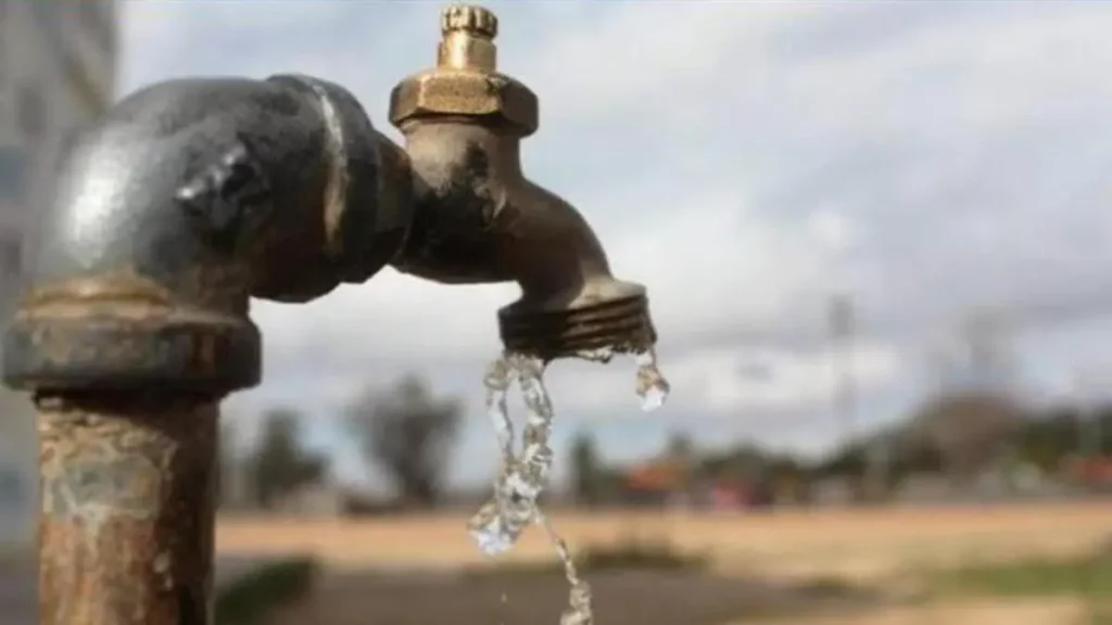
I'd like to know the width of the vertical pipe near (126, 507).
2.6 cm.
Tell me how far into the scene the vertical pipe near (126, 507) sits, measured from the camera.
37.6 cm.
